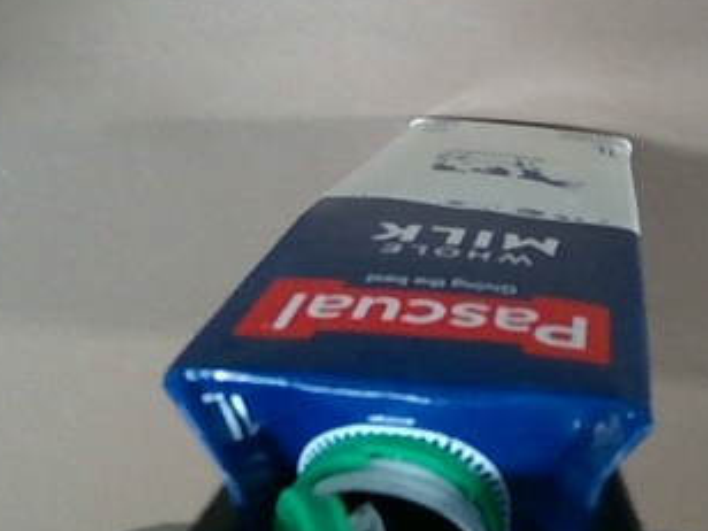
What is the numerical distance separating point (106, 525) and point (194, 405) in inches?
11.24

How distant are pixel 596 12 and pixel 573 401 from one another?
0.655 feet

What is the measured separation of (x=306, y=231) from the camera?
0.166 m

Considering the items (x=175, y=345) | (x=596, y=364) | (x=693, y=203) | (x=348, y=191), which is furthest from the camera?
(x=175, y=345)

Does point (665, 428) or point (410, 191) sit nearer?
point (410, 191)

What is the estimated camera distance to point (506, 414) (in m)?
0.114

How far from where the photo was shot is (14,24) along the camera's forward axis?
325 millimetres

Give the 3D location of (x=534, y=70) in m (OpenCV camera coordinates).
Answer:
(0.060, -0.065, 0.289)

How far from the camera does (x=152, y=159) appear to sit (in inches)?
12.99

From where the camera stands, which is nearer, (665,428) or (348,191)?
(348,191)

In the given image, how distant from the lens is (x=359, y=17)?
29.6cm

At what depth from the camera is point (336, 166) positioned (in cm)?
31.5

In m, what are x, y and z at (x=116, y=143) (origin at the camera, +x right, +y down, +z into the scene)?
(-0.084, -0.044, 0.331)

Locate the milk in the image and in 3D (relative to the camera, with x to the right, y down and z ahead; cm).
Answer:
[437, 352], at (1.2, 1.2, 12.4)

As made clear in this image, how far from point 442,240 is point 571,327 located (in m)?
0.040

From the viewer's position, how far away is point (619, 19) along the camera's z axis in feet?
0.909

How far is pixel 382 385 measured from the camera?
0.117 metres

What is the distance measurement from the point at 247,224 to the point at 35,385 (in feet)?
0.366
